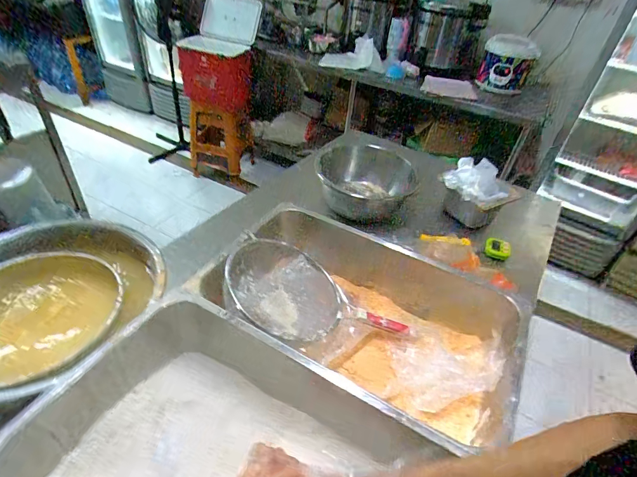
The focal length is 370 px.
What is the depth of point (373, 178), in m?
1.073
